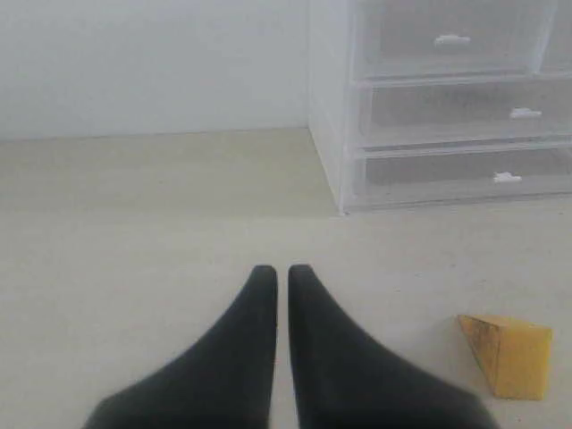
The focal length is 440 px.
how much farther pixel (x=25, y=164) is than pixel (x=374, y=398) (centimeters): 55.4
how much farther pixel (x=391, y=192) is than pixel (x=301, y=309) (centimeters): 40.0
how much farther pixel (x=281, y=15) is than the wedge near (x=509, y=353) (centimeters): 30.5
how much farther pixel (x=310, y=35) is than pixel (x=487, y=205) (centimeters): 9.7
